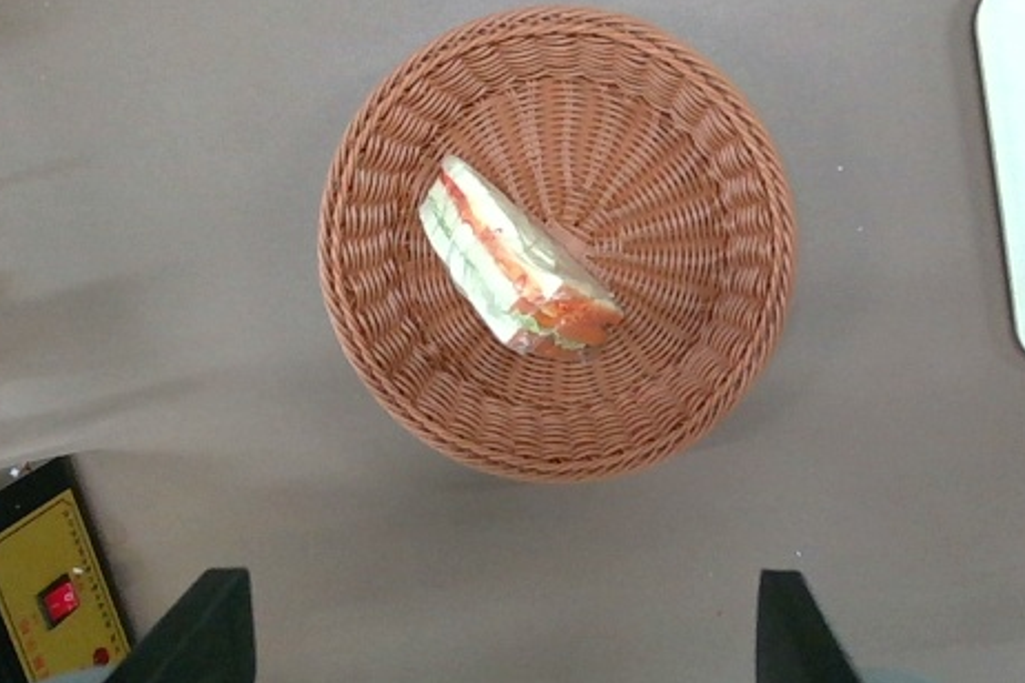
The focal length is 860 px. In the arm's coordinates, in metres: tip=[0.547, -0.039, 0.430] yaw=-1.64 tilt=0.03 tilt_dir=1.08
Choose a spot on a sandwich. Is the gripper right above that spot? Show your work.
Sandwich: at (518, 260)
Where the gripper would land: (569, 314)
Error right in the picture ≈ -0.027 m
Error up in the picture ≈ 0.031 m
Picture right, in the arm's axes = (cos(yaw), sin(yaw)) = (cos(-1.64), sin(-1.64)) = (-0.069, -0.998)
Picture up, in the arm's axes = (-sin(yaw), cos(yaw)) = (0.998, -0.069)
Move = error right * picture right + error up * picture up = -0.027 * (-0.069, -0.998) + 0.031 * (0.998, -0.069) = (0.033, 0.025) m
Target = tip + move = (0.547, -0.039) + (0.033, 0.025) = (0.580, -0.014) m
Length of the move = sqrt(0.033^2 + 0.025^2) = 0.041 m
Lined up (within 0.02 m)? 0.041 >= 0.02, so no
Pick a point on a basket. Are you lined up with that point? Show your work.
Basket: at (684, 167)
Where the gripper would land: (569, 314)
Error right in the picture ≈ 0.073 m
Error up in the picture ≈ 0.081 m
Picture right, in the arm's axes = (cos(yaw), sin(yaw)) = (cos(-1.64), sin(-1.64)) = (-0.069, -0.998)
Picture up, in the arm's axes = (-sin(yaw), cos(yaw)) = (0.998, -0.069)
Move = error right * picture right + error up * picture up = 0.073 * (-0.069, -0.998) + 0.081 * (0.998, -0.069) = (0.076, -0.078) m
Target = tip + move = (0.547, -0.039) + (0.076, -0.078) = (0.623, -0.117) m
Length of the move = sqrt(0.076^2 + (-0.078)^2) = 0.109 m
Lined up (within 0.02 m)? 0.109 >= 0.02, so no
